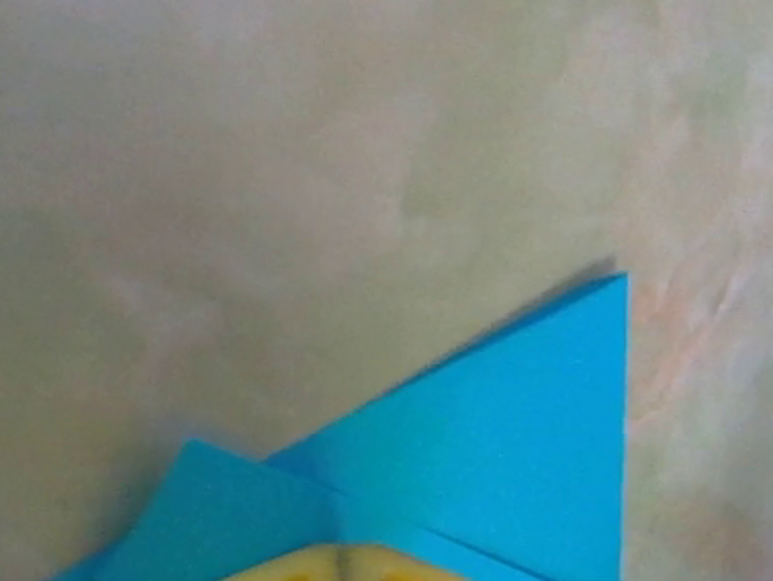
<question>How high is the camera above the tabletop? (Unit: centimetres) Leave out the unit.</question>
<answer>6.4</answer>
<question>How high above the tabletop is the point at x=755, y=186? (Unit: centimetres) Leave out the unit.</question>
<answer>0.0</answer>
